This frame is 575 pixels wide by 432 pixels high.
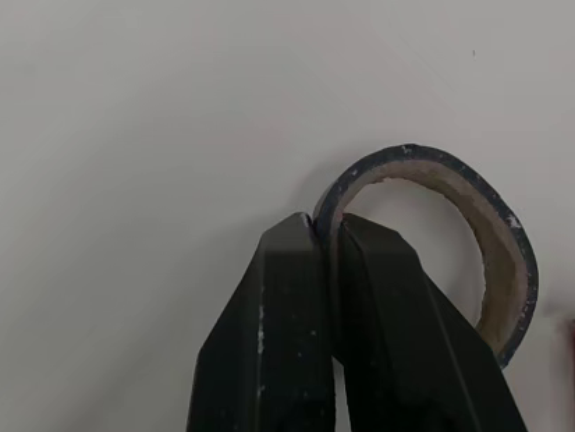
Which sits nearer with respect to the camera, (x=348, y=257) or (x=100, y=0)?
(x=348, y=257)

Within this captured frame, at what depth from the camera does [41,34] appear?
110mm

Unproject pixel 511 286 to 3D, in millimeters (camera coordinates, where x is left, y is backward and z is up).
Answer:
(-41, -101, -13)

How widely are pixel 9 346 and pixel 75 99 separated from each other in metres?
0.049

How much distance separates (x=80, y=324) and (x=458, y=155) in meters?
0.083

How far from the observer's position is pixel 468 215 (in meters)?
0.107

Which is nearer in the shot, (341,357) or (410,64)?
(341,357)

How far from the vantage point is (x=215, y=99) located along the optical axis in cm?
11.2

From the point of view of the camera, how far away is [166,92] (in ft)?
0.364

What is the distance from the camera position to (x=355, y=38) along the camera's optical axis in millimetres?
121

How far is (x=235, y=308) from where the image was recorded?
0.071m

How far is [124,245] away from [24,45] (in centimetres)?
4.7

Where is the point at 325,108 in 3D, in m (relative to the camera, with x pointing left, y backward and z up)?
(-0.008, -0.115, 0.023)

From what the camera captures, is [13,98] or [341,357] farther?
[13,98]

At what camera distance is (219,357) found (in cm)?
6.5

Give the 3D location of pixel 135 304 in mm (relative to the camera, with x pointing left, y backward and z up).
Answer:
(28, -101, -16)

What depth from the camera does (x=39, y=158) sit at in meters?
0.104

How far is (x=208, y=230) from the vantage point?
106 mm

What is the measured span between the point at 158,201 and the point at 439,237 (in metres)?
0.057

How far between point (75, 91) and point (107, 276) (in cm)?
3.9
